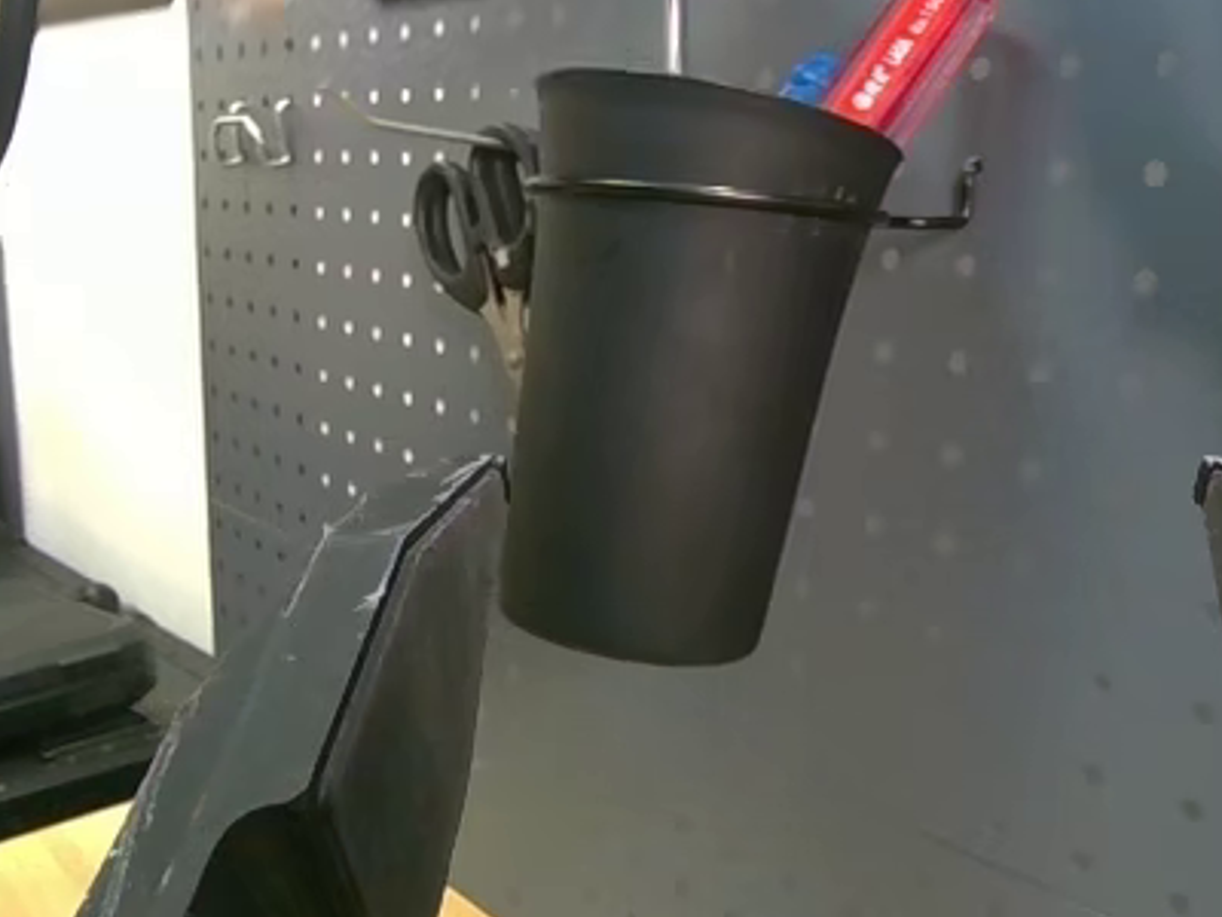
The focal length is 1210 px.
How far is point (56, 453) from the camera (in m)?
1.168
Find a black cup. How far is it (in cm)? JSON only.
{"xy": [682, 353], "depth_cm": 24.7}
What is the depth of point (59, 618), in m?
0.925
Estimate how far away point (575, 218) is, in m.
0.251
